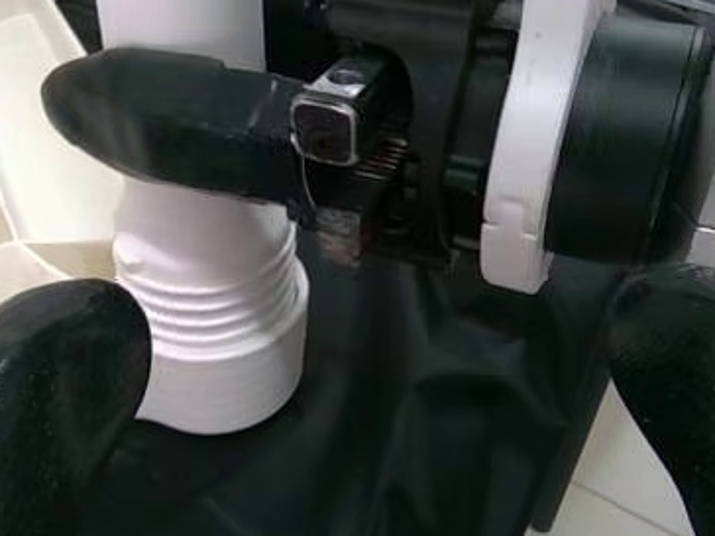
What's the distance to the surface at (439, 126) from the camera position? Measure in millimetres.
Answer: Roughly 135 millimetres.
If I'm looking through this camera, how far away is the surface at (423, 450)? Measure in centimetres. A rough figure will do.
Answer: The camera is 21 centimetres from the surface at (423, 450).
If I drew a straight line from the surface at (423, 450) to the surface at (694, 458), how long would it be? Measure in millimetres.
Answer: Straight line: 132 millimetres.
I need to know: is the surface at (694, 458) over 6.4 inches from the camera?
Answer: No
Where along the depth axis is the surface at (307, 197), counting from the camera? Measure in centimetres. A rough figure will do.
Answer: The surface at (307, 197) sits about 14 centimetres away.
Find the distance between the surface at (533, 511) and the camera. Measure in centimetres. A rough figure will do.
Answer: Maybe 20 centimetres.
